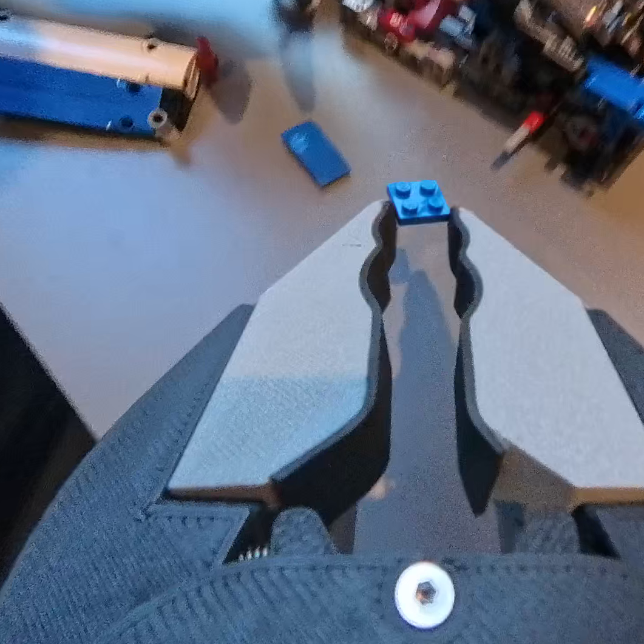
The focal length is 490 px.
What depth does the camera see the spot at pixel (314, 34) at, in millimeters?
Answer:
253mm
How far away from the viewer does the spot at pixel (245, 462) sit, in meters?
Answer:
0.073m
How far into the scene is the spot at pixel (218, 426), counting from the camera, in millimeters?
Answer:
79mm
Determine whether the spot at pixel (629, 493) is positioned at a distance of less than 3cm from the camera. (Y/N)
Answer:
N
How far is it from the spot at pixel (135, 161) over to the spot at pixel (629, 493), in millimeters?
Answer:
231mm
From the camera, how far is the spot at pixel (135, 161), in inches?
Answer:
9.1in
